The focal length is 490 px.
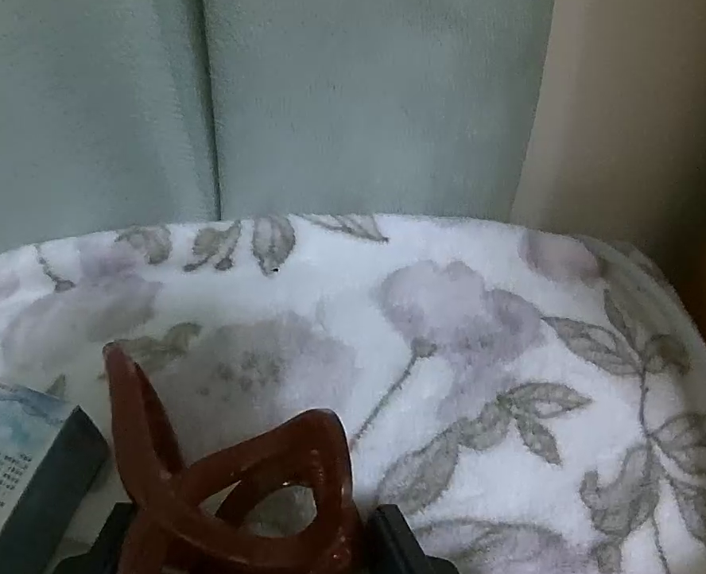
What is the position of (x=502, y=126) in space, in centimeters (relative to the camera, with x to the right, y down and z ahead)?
(6.2, -6.6, 18.4)

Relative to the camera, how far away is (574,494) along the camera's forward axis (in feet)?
0.41

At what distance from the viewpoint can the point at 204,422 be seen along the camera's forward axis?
13.8 cm

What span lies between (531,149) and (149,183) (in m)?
0.15

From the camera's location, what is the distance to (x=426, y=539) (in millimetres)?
114

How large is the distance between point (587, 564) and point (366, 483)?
6.9 centimetres

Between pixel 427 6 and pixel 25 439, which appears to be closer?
pixel 25 439

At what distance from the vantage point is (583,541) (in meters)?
0.11

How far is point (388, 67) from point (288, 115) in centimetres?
3.8

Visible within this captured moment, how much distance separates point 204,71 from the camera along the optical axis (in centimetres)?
14.5

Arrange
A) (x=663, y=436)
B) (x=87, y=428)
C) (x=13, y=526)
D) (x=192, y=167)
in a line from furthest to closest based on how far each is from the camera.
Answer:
(x=192, y=167) > (x=663, y=436) > (x=87, y=428) > (x=13, y=526)

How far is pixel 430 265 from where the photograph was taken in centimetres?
19.1

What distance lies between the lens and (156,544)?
7.9cm

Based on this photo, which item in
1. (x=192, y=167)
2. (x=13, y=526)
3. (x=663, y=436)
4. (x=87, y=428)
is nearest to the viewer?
(x=13, y=526)

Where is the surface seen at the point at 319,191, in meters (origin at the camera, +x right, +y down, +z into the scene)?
(-0.012, -0.038, 0.191)

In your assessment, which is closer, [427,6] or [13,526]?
[13,526]

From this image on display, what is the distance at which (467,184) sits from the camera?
0.662 feet

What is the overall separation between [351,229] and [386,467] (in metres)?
0.10

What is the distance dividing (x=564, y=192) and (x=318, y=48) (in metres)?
0.12

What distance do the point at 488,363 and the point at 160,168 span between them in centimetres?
13.3

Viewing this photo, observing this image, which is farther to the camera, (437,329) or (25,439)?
(437,329)

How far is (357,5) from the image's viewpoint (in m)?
0.13

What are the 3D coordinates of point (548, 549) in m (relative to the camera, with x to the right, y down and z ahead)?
(0.057, 0.067, 0.112)
